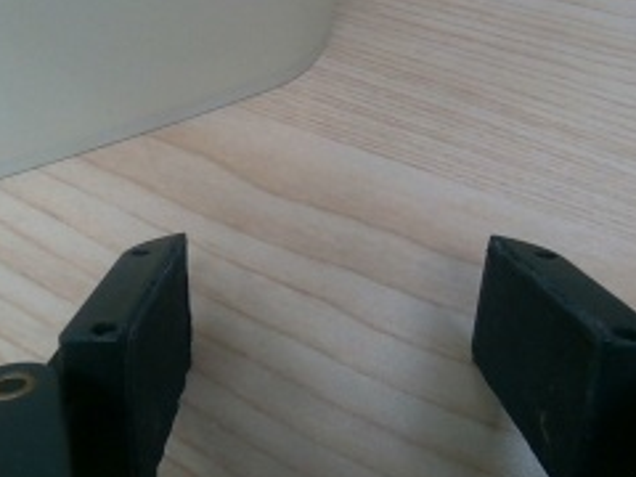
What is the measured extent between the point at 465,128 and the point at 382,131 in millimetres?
19

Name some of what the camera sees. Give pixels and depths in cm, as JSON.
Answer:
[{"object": "white square tub", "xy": [9, 59], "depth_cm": 10.4}]

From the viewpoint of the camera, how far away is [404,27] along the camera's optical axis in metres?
0.158

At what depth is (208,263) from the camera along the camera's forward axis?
4.65 inches

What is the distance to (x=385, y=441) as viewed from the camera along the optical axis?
0.332 ft

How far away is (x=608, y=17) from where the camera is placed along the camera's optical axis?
0.533 ft

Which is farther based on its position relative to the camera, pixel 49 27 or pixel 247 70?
pixel 247 70

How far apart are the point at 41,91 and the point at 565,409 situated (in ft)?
0.354

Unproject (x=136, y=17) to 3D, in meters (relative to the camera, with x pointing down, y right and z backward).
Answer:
(-0.043, -0.035, -0.110)

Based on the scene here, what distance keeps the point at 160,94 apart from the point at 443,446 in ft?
0.308

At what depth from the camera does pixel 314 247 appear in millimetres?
121

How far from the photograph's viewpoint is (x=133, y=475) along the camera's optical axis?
0.067 metres

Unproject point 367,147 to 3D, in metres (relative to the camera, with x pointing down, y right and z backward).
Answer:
(-0.021, 0.011, -0.136)

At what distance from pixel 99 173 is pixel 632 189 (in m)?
0.119

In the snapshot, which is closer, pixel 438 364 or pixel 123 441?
pixel 123 441

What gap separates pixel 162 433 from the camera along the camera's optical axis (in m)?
0.077

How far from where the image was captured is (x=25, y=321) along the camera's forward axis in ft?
0.359

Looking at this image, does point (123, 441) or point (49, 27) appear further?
point (49, 27)
